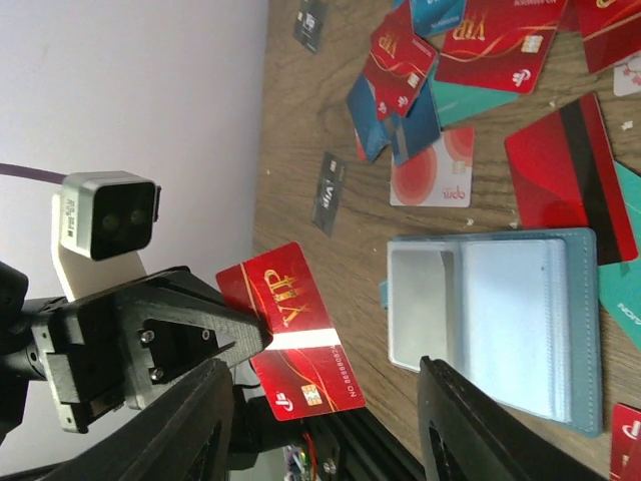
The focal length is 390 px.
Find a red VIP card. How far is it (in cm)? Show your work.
Position in the image: (303, 370)
Edges: (255, 258), (322, 413)
Span in pixels = √((322 − 255)² + (413 − 258)²) = 169 px
Actual span ≈ 8.4 cm
Depth = focal length × actual span / span in pixels = 390 × 8.4 / 169 = 19.4 cm
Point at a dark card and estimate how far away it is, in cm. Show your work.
Position in the image: (333, 169)
Edges: (320, 228), (336, 157)
Span in pixels = √((336 − 320)² + (228 − 157)²) = 73 px
Actual span ≈ 8.3 cm
Depth = focal length × actual span / span in pixels = 390 × 8.3 / 73 = 44.3 cm
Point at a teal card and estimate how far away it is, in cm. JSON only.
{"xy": [619, 280], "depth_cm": 18.3}
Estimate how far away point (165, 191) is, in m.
0.654
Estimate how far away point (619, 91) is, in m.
0.183
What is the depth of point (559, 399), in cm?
20.1
